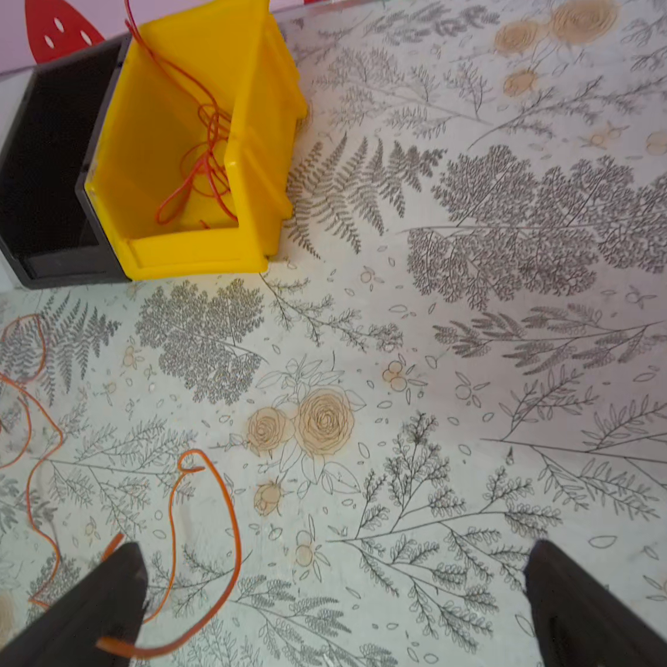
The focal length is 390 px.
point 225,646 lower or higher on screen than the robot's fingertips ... lower
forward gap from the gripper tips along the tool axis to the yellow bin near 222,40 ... 0.302 m
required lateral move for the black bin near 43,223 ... left
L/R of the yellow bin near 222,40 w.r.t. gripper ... left
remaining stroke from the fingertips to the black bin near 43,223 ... 0.299 m
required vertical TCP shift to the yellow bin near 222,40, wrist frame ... 0.144 m up
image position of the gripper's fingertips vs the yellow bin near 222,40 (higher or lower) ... lower
